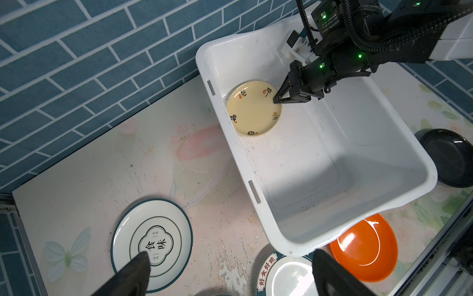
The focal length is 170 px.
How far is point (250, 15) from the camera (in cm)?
49.0
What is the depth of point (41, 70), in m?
0.296
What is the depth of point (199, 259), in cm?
37.6
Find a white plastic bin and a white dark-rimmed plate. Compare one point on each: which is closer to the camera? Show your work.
White plastic bin: pixel (340, 163), depth ≈ 43.1 cm
White dark-rimmed plate: pixel (153, 229), depth ≈ 38.9 cm
Depths: 38.9 < 43.1
Closer: white dark-rimmed plate
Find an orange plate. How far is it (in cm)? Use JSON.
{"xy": [365, 248], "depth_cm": 38.3}
